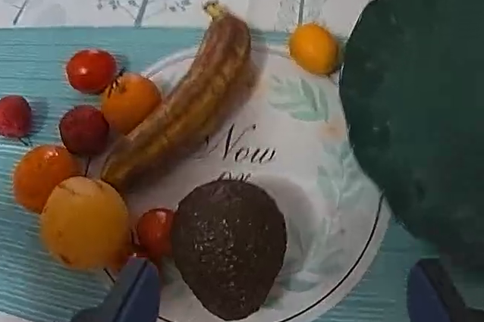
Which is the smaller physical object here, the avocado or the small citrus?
the small citrus
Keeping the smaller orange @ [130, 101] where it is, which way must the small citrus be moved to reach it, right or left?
left
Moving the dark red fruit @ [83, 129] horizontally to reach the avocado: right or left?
right
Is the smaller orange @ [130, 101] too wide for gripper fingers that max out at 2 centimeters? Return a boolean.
true
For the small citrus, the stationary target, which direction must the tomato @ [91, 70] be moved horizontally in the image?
right
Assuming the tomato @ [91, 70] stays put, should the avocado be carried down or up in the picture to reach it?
up
